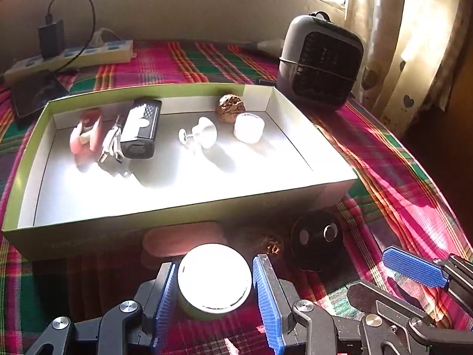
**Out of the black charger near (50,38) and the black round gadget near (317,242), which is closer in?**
The black round gadget

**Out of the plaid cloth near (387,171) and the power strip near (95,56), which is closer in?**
The plaid cloth

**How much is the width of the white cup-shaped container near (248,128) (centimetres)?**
About 2.8 cm

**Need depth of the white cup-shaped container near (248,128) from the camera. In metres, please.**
About 0.210 m

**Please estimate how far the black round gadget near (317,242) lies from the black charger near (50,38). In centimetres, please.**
About 47.6 cm

